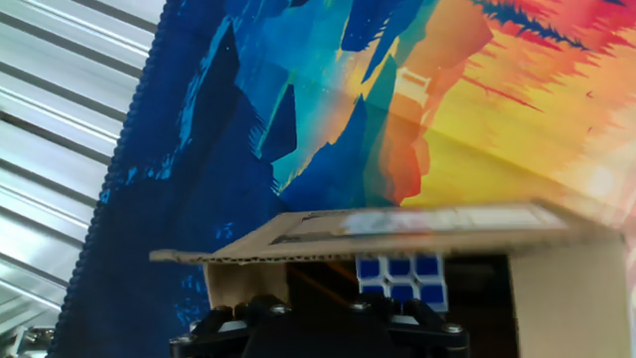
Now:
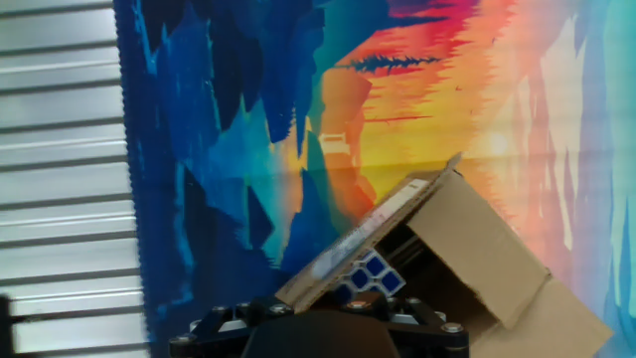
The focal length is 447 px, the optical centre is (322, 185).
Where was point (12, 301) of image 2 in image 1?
out of view
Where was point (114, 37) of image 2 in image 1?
out of view
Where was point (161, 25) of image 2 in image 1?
out of view
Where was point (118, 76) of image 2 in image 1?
out of view
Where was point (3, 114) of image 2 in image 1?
out of view
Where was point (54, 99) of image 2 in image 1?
out of view
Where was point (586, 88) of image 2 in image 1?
out of view
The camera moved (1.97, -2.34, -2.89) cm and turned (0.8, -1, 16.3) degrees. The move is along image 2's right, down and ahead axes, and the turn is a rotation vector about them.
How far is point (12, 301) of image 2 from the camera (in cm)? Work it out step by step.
In image 1: out of view, so can't triangulate
Depth ~ 47.1 cm
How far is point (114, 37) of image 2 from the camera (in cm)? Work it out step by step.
In image 1: out of view, so can't triangulate
Depth ~ 46.1 cm
